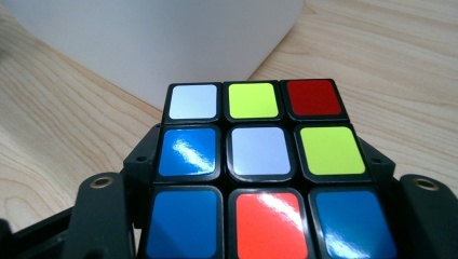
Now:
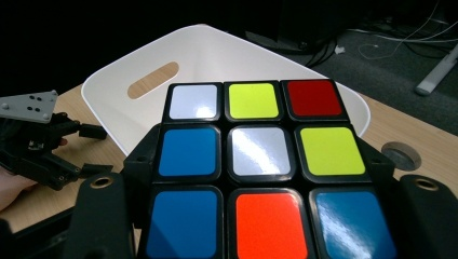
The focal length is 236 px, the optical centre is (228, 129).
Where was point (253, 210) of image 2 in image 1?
moved
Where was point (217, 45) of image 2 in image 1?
out of view
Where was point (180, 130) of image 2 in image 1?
moved
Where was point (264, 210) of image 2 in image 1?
moved
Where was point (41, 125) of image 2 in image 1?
out of view
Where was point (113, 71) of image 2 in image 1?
out of view
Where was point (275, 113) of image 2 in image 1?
moved
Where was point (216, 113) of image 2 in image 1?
moved
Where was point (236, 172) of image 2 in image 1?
moved
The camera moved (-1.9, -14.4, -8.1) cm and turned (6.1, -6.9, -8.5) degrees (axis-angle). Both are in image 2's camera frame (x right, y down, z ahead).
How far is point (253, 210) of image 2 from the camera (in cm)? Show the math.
Same point in image 1: it moved, so can't triangulate
Depth by eye ≈ 6.0 cm
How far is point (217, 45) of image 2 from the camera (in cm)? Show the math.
Same point in image 1: out of view, so can't triangulate
Depth by eye ≈ 32.0 cm
